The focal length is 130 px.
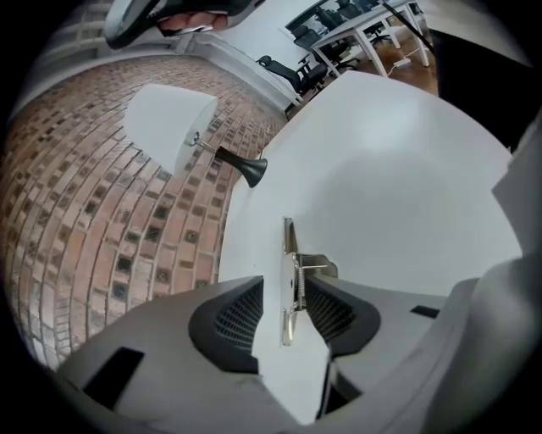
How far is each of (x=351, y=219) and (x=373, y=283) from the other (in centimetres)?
6.4

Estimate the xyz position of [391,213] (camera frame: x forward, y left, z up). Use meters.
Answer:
(0.089, -0.101, 0.001)

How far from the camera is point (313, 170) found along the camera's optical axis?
7.32 inches

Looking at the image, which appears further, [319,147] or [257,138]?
[257,138]

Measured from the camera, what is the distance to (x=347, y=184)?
0.134m

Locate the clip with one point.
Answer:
(290, 254)

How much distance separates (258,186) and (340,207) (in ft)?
0.778

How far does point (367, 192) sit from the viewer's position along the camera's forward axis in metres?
0.113

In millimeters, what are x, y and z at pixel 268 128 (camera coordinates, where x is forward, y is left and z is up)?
(1271, 92, 960)

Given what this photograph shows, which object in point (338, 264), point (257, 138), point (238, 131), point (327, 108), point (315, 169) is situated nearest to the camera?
point (338, 264)

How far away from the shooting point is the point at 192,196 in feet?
1.411

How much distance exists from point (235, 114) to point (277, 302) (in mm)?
1334

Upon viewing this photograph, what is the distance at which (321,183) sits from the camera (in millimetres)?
167

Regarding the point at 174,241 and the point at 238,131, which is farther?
the point at 238,131

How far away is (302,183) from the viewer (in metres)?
0.197

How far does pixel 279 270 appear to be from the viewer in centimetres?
17.7

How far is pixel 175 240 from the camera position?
0.333m

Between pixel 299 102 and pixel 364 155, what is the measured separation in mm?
3489
